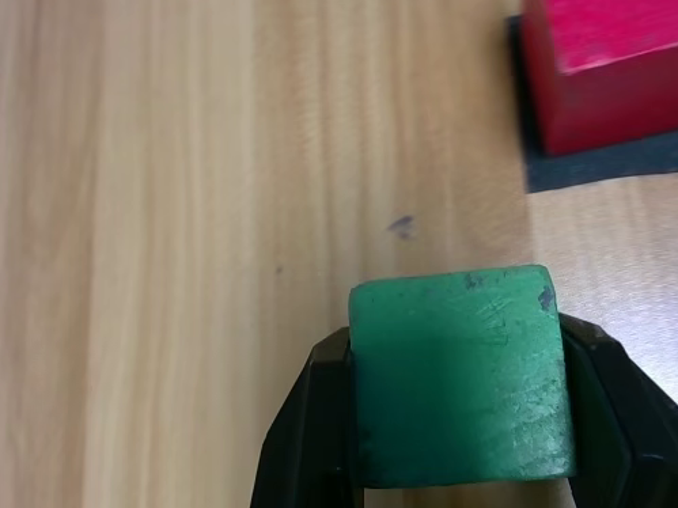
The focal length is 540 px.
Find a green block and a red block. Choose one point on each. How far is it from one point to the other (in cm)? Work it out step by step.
Green block: pixel (459, 359), depth ≈ 10.8 cm
Red block: pixel (629, 64), depth ≈ 11.9 cm
Offset across the image ≈ 7.6 cm
Depth offset = 11.9 − 10.8 = 1.1 cm
Straight-line distance = √(offset across the image² + depth offset²) = √(7.6² + 1.1²) = 7.7 cm
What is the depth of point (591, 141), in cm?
14.8
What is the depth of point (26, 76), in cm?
20.5
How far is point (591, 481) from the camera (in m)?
0.097
